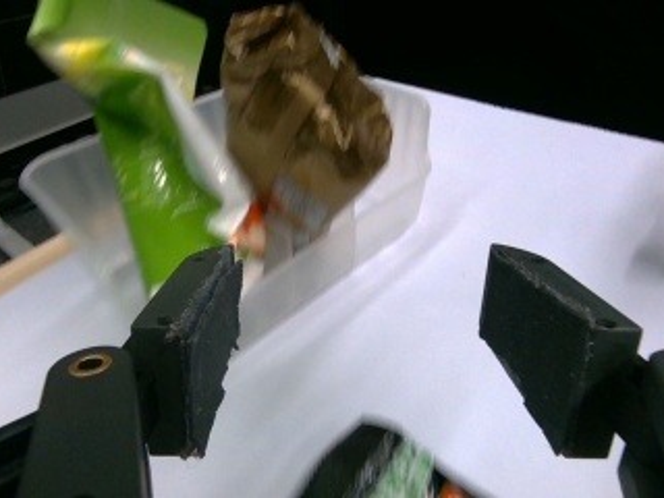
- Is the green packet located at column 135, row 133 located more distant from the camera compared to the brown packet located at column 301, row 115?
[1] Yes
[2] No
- [1]
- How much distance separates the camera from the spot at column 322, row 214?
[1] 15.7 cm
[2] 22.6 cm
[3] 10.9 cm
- [2]
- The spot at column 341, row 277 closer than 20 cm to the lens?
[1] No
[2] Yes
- [1]
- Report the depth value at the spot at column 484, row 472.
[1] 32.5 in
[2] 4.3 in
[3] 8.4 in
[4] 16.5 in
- [3]
